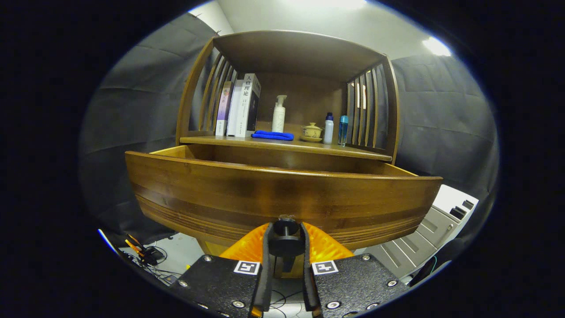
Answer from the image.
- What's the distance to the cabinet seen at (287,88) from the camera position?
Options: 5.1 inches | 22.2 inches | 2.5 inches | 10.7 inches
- 22.2 inches
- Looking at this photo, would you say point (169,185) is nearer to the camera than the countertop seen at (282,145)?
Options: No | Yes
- Yes
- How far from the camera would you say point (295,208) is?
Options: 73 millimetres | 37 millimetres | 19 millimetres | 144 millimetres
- 144 millimetres
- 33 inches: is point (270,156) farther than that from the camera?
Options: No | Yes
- No
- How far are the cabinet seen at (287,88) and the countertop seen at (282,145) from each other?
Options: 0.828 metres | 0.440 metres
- 0.440 metres
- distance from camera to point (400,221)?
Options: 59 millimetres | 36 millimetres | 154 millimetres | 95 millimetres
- 154 millimetres
